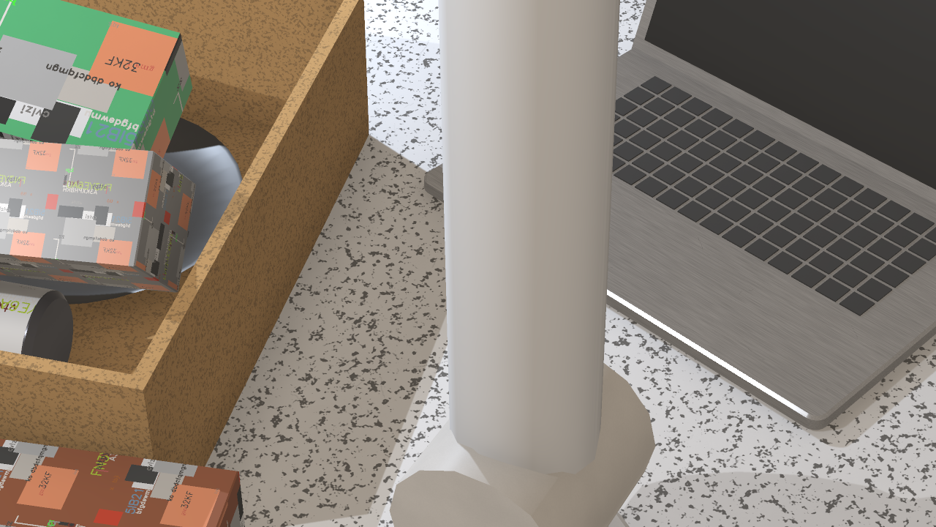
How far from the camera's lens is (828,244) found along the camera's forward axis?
1.237 m

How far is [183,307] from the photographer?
102.4cm

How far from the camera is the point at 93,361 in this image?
3.812ft

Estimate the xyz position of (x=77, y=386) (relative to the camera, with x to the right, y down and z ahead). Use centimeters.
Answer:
(-20.5, 6.4, 98.5)

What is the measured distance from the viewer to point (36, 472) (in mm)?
995

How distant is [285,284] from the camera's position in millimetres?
1201

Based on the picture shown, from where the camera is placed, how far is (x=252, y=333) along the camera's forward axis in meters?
1.148

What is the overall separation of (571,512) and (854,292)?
36.4 cm

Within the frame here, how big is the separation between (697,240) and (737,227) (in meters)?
0.031

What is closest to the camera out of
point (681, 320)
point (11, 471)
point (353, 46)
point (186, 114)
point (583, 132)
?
point (583, 132)

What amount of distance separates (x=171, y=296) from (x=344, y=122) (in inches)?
6.79

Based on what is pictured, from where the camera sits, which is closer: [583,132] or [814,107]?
[583,132]

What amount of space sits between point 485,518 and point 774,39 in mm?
549

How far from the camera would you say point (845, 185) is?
50.51 inches

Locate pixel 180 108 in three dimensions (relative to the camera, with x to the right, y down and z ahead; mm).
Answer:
(-180, -97, 1174)

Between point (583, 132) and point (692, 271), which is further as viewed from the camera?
point (692, 271)

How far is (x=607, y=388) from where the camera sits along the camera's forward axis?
0.952m

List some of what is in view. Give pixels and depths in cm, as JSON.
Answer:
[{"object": "laptop", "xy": [778, 192], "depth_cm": 127.9}]
